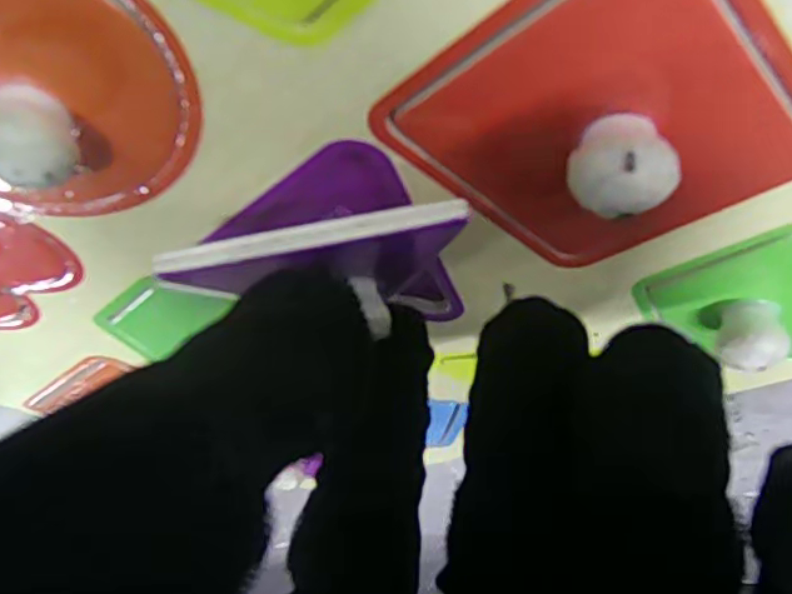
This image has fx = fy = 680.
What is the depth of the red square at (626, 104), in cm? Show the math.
Physical span ≈ 4.6 cm
Edges: (474, 205), (767, 13)
Span in pixels = √((767 - 474)² + (205 - 13)²) = 350 px
Depth = focal length · physical span / span in pixels = 680 · 4.6 / 350 = 8.9 cm
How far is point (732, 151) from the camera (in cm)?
9.8
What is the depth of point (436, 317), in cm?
13.8
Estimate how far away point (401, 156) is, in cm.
10.2
